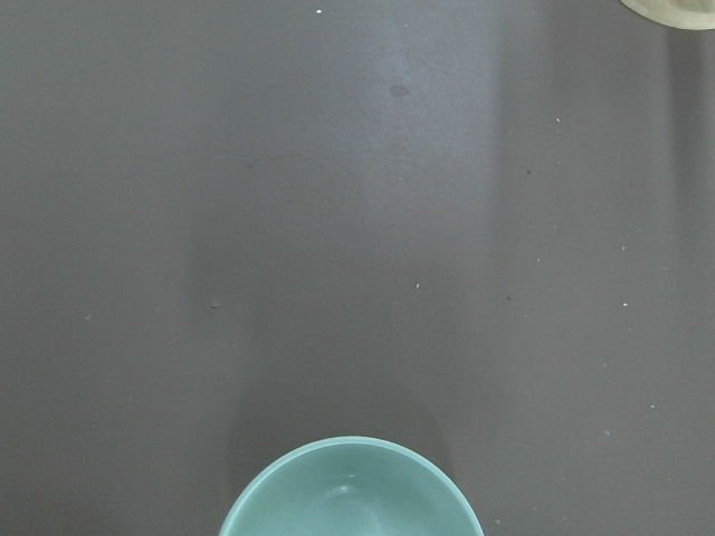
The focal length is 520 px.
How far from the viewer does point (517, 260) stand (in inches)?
13.19

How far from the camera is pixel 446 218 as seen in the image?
1.111ft

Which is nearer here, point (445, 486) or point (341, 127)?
point (445, 486)

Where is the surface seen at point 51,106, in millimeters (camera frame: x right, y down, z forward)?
(-204, -106, 343)

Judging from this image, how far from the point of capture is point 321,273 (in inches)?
12.97

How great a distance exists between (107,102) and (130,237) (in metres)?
0.095

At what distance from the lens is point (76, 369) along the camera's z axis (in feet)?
1.028

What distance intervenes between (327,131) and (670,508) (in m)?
0.319

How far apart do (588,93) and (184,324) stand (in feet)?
1.023

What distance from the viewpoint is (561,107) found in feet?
1.167

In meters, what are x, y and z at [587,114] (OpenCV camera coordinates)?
(0.157, -0.105, 0.355)

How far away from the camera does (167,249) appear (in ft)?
1.078

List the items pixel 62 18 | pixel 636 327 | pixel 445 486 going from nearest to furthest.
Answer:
1. pixel 445 486
2. pixel 636 327
3. pixel 62 18

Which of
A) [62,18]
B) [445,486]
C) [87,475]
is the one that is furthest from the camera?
[62,18]

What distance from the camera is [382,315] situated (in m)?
0.326

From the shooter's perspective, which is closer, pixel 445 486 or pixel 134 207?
pixel 445 486

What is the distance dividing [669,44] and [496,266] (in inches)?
8.27

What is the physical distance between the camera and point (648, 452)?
1.037 ft

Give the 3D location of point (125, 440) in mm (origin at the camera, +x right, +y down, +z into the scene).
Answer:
(-139, 104, 307)

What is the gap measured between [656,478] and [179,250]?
1.072 ft

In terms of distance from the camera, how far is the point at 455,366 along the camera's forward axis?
322mm

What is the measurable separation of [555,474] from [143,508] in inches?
9.65

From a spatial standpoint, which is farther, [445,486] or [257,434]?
[257,434]
